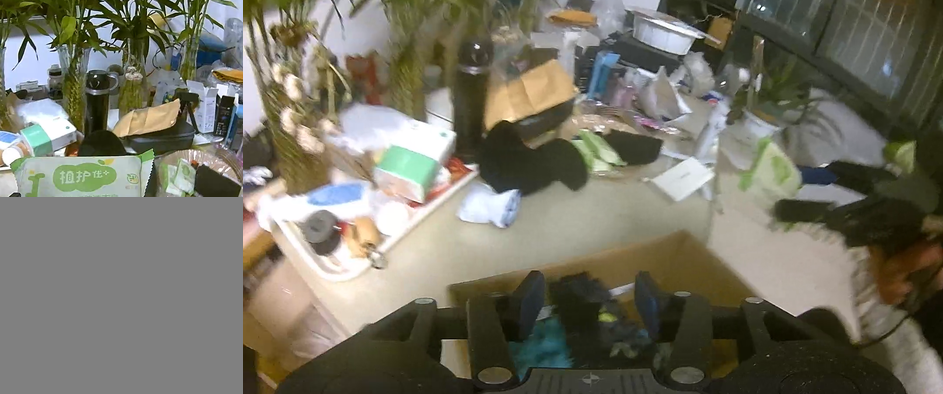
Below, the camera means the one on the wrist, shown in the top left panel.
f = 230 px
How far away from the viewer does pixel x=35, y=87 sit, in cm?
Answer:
About 111.5 centimetres.
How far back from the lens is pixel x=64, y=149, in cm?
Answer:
About 63.5 centimetres.
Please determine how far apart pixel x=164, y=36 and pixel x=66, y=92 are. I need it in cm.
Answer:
My estimate is 42.7 centimetres.
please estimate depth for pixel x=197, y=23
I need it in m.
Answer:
Somewhere near 0.863 metres.
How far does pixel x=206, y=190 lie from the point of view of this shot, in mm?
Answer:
Its depth is about 515 millimetres.
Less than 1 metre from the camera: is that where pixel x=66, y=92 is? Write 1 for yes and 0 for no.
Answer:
1
